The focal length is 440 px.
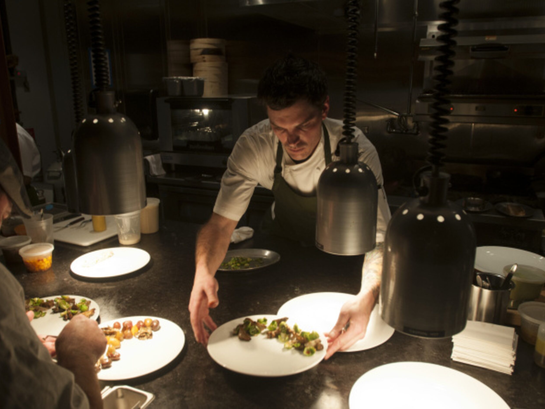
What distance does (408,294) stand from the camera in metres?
0.78

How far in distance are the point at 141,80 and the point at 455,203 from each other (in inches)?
202

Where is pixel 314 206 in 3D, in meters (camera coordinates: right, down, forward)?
(0.23, 0.01, 2.44)

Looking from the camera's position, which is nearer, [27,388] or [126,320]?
[27,388]

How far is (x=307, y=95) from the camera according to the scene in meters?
1.85

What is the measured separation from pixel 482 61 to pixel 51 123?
16.7ft

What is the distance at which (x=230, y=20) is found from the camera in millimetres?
4766

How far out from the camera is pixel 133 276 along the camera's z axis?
201 centimetres

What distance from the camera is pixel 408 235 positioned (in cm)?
76

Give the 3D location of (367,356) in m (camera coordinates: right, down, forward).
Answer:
(0.30, 0.48, 1.40)

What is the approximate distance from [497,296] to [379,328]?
1.38ft

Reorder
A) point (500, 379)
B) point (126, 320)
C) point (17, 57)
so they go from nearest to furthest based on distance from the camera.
point (500, 379)
point (126, 320)
point (17, 57)

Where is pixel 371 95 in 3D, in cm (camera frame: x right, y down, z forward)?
(94, -103, 416)

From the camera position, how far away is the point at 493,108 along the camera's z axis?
3.17 metres

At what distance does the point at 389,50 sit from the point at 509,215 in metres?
1.81

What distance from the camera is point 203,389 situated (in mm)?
1256

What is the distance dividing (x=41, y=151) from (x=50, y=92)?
2.55 ft

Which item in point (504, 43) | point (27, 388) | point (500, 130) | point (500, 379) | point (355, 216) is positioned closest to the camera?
point (27, 388)

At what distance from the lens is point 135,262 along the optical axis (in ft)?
6.93

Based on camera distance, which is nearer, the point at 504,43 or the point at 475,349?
the point at 475,349

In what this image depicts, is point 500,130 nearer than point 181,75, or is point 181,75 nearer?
point 500,130

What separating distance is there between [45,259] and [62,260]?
0.50 ft

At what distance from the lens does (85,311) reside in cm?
163
